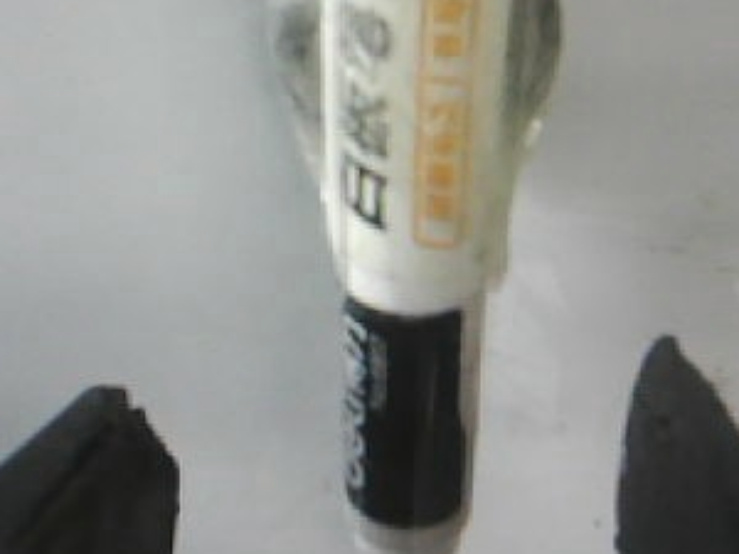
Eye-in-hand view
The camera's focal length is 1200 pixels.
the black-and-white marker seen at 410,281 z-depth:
0.115 m
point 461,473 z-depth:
0.132 m
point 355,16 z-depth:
0.102 m
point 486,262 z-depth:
0.116 m
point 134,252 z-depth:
0.146 m
